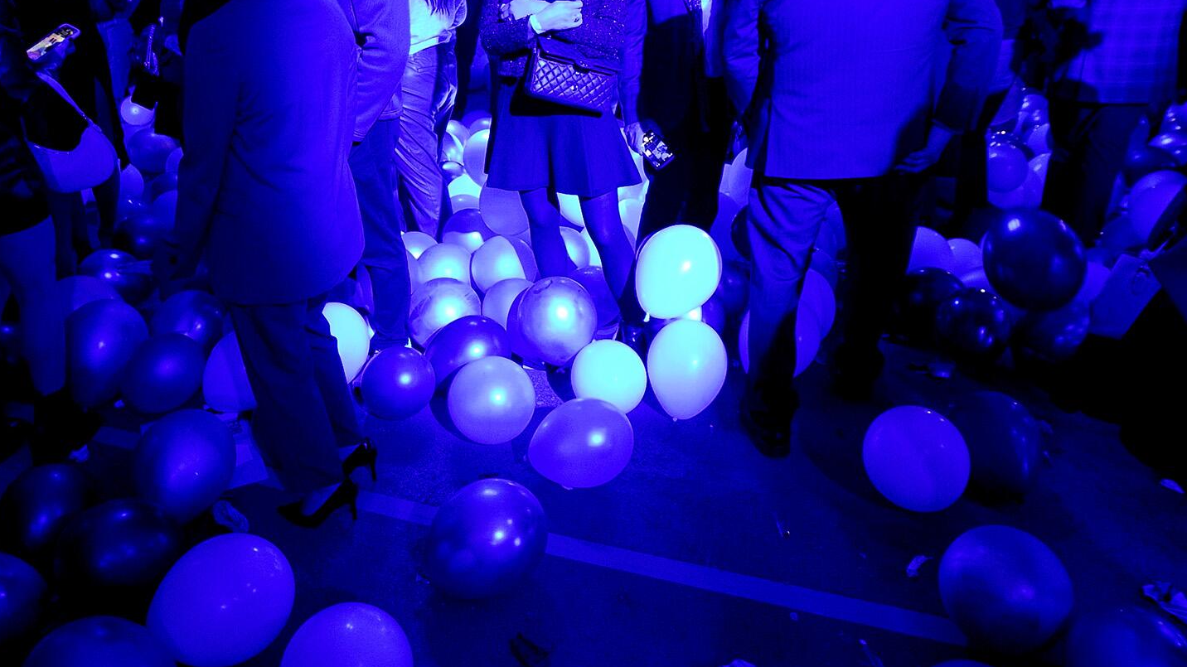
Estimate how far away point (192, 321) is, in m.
2.95
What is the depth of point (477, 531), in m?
1.93
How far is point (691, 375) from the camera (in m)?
2.64
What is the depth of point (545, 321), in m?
2.77
